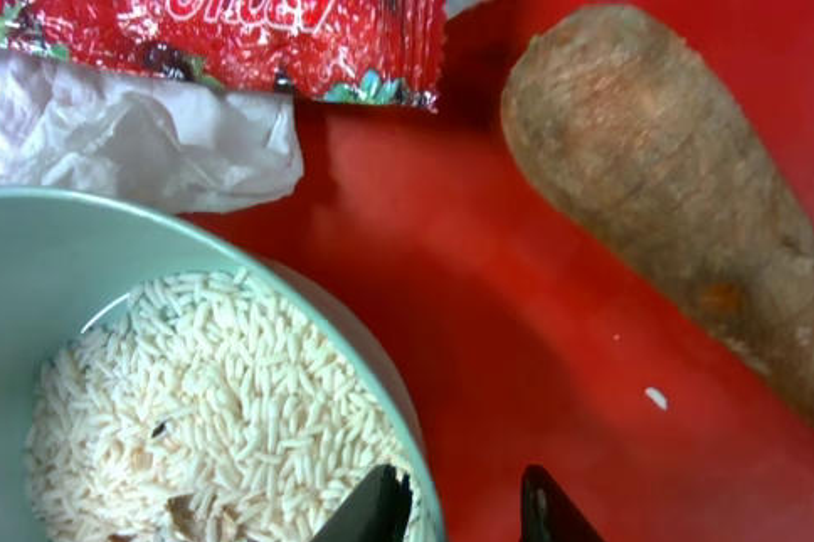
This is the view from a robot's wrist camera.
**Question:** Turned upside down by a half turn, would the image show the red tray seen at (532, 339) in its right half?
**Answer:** no

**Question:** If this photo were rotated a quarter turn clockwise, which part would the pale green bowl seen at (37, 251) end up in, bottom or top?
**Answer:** top

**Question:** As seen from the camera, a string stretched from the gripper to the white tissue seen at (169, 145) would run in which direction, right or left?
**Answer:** left

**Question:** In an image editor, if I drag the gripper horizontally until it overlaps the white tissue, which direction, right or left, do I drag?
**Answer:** left

